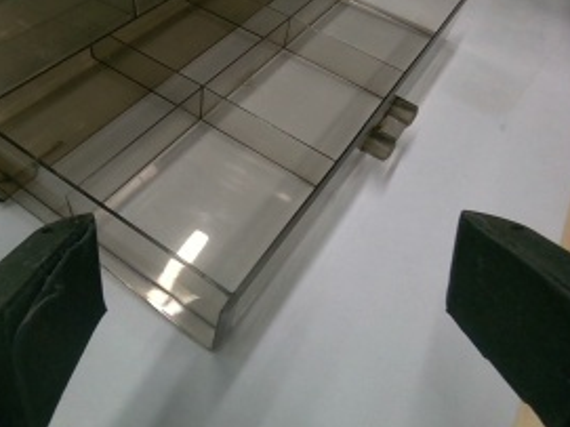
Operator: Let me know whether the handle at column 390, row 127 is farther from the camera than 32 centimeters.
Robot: no
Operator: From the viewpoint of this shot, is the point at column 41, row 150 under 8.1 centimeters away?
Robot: no
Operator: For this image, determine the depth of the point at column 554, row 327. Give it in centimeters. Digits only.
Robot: 6.9
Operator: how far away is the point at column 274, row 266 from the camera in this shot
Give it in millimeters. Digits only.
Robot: 165
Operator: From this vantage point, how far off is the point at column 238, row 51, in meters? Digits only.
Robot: 0.235
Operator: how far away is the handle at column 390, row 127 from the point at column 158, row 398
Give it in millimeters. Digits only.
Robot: 137
